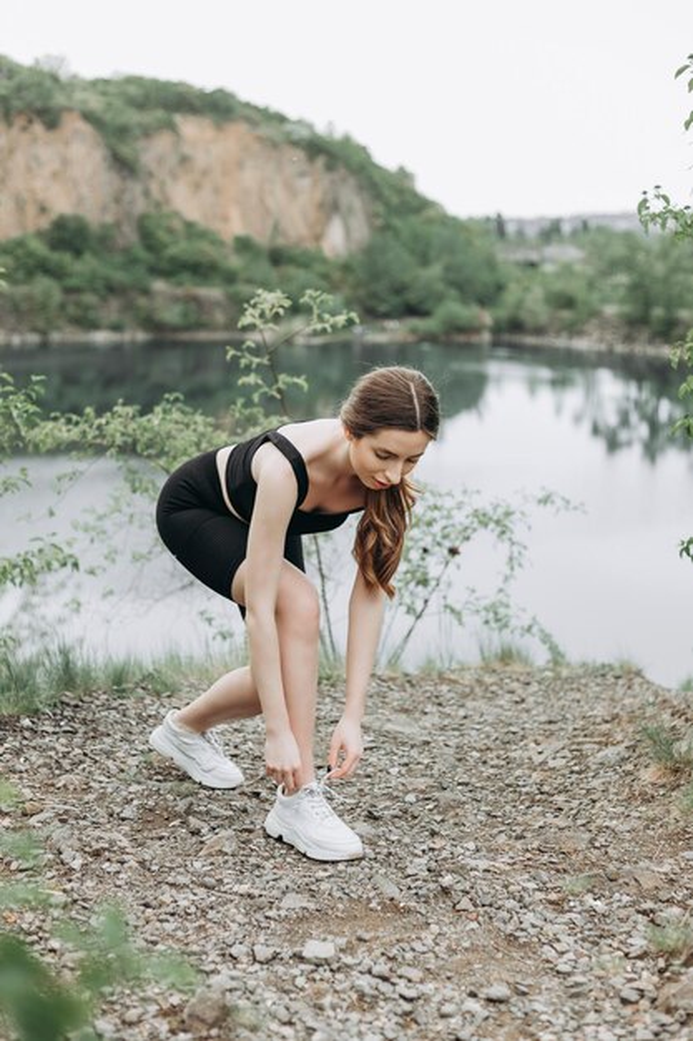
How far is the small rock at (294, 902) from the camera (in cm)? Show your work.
Edges: (280, 905), (313, 904)
Real size ≈ 8.7 cm
Size in pixels = √((313 - 280)² + (905 - 904)²) = 33 px
Focal length ≈ 1120 px
Depth = focal length × real size / size in pixels = 1120 × 8.7 / 33 = 295.3 cm
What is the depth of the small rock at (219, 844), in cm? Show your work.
Edges: (202, 847), (237, 847)
Real size ≈ 10.1 cm
Size in pixels = 237 - 202 = 35 px
Depth = focal length × real size / size in pixels = 1120 × 10.1 / 35 = 323.2 cm
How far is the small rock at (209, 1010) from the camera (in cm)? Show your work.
Edges: (184, 1010), (229, 1010)
Real size ≈ 9.0 cm
Size in pixels = 229 - 184 = 45 px
Depth = focal length × real size / size in pixels = 1120 × 9.0 / 45 = 224.0 cm
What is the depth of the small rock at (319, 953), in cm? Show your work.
Edges: (301, 952), (337, 952)
Real size ≈ 8.5 cm
Size in pixels = 337 - 301 = 36 px
Depth = focal length × real size / size in pixels = 1120 × 8.5 / 36 = 264.4 cm
